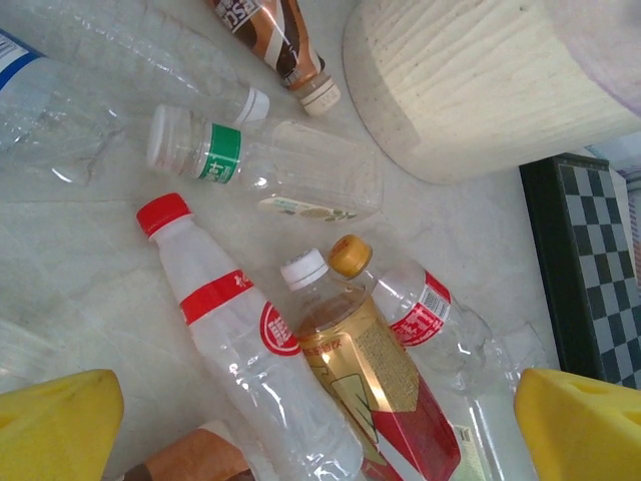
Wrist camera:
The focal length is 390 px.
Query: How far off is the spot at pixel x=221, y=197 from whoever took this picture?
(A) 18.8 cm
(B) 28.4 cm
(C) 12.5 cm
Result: (B) 28.4 cm
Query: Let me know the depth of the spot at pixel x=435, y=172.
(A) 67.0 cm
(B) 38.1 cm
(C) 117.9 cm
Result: (B) 38.1 cm
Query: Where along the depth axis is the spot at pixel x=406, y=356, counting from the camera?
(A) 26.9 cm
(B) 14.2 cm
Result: (A) 26.9 cm
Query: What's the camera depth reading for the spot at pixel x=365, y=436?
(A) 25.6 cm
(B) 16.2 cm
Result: (A) 25.6 cm
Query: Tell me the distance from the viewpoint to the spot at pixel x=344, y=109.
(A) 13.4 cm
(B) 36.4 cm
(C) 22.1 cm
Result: (B) 36.4 cm
